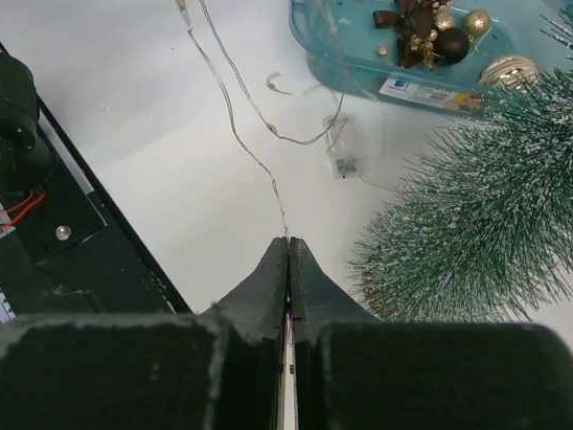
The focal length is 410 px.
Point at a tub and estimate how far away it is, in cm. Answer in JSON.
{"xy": [340, 10], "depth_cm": 57.9}
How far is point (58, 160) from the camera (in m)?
0.425
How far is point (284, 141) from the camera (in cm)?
48.5
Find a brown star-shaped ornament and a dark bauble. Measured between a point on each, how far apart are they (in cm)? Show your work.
Brown star-shaped ornament: at (408, 16), depth ≈ 55.5 cm
Dark bauble: at (451, 44), depth ≈ 52.9 cm
Difference across the image ≈ 6.9 cm
Depth difference = 55.5 − 52.9 = 2.6 cm
Distance = √(difference across the image² + depth difference²) = √(6.9² + 2.6²) = 7.4 cm
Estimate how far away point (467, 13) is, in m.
0.597
